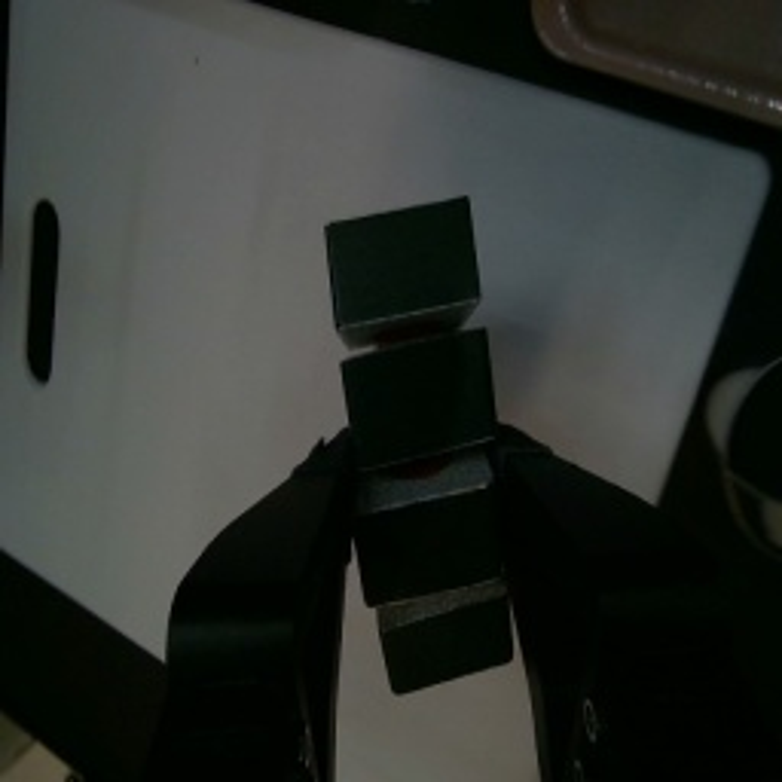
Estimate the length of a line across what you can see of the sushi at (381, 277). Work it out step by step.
True size ≈ 3.4 cm
Edge pixels: (331, 288), (475, 259)
Size in the image = √((475 − 331)² + (288 − 259)²) = 147 px
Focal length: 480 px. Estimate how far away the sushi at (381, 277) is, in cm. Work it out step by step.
Distance = focal length × true size / size in the image = 480 × 3.4 / 147 = 11.1 cm
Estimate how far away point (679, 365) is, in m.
0.19
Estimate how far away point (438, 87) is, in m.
0.21
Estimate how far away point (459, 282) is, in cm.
11.0
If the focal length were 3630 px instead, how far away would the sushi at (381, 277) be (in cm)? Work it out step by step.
Distance = focal length × true size / size in the image = 3630 × 3.4 / 147 = 84.0 cm
